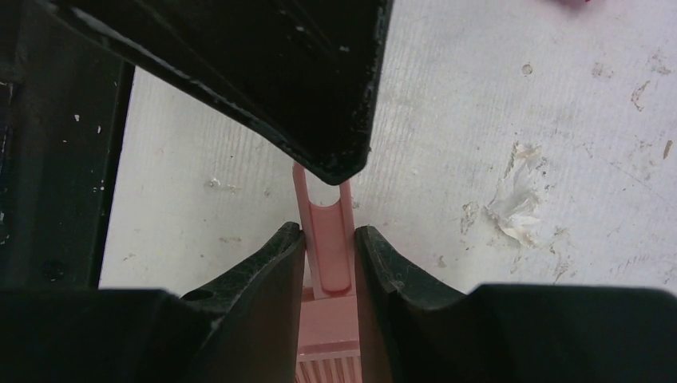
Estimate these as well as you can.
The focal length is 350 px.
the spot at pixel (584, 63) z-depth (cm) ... 22.0
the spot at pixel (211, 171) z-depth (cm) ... 21.8
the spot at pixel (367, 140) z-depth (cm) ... 8.7
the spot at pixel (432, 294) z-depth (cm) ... 7.6
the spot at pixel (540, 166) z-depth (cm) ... 22.5
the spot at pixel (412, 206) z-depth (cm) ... 22.5
